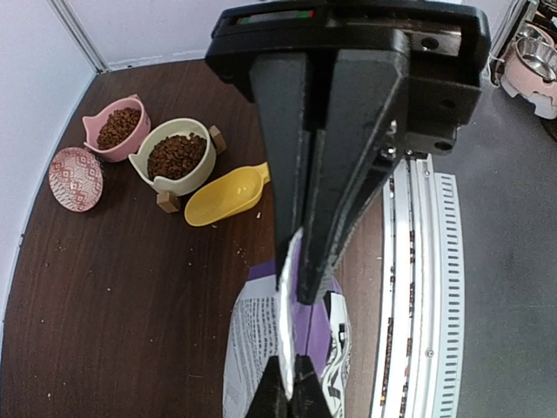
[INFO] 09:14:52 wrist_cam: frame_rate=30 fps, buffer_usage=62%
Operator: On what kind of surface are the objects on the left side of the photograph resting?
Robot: They are resting on a dark brown floor with a wood-like appearance.
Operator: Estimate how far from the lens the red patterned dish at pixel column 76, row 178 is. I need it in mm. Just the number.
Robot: 454
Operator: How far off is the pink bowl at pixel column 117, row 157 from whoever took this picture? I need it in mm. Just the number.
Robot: 459
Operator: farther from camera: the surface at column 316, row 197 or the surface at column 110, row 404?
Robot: surface at column 110, row 404
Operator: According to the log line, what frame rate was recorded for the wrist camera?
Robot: The recorded frame rate was 30 fps.
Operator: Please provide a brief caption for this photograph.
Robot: Robotic gripper holding a packet
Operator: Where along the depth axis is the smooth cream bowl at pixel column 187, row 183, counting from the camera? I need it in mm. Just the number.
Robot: 414
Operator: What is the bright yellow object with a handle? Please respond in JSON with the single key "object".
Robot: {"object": "scoop"}
